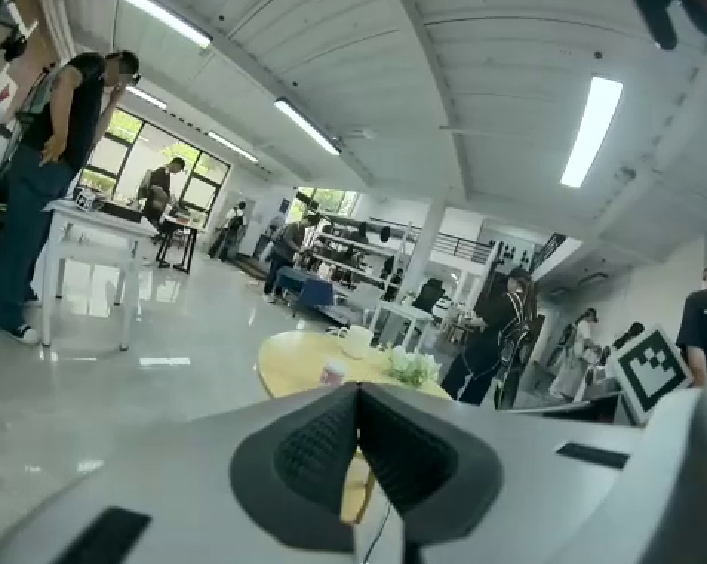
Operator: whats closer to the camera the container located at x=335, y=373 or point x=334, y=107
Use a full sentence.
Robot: Between the container located at x=335, y=373 and point x=334, y=107, the one that comes first in depth is the container located at x=335, y=373.
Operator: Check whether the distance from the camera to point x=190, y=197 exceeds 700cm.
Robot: no
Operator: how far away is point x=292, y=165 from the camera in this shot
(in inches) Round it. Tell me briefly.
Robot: Point x=292, y=165 has a depth from the camera of 175in.
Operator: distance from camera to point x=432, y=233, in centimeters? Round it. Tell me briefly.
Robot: In this image, the depth of point x=432, y=233 is roughly 345cm.
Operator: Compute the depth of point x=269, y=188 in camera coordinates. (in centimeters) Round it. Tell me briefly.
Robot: In camera coordinates, point x=269, y=188 has a depth of 489cm.
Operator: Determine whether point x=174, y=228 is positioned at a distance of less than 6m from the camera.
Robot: yes
